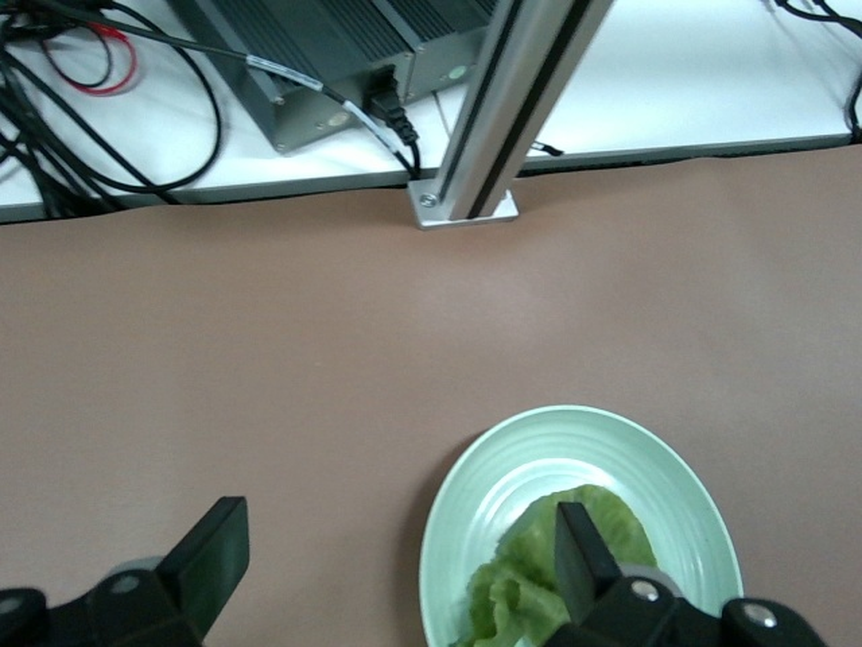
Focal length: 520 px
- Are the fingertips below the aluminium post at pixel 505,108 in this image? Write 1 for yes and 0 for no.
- 1.
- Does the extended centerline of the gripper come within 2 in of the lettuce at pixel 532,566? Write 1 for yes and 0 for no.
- 0
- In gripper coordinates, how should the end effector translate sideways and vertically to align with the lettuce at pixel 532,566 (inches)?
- Move 2.6 in right and 3.3 in down.
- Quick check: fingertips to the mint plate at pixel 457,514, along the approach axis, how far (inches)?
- Around 5.3 in forward.
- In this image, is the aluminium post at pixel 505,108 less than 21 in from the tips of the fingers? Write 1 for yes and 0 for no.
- 1
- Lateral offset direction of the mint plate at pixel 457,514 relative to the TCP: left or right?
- Easy: right.
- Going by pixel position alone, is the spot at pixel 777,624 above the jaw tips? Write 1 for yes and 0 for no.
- 0.
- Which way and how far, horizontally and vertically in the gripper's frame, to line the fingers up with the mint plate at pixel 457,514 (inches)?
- Shift 0.9 in right and 2.3 in down.
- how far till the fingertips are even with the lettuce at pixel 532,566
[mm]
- 126 mm.
